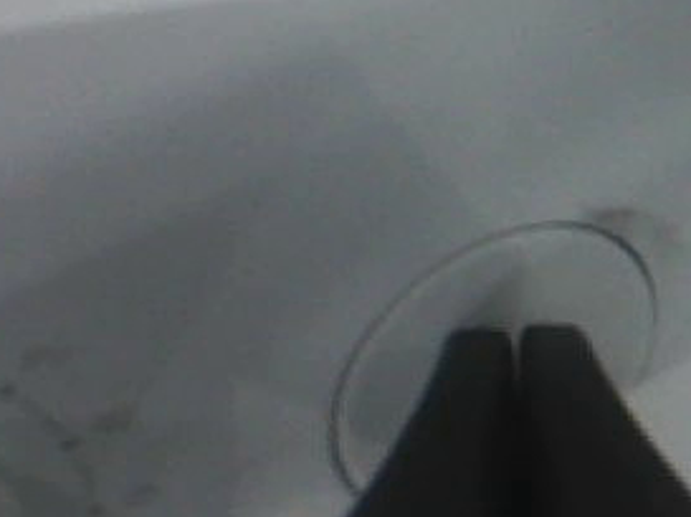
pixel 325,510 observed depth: 13 cm
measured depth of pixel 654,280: 13 cm
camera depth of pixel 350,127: 10 cm
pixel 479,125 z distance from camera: 11 cm
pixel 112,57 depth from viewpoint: 9 cm
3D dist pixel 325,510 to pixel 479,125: 4 cm
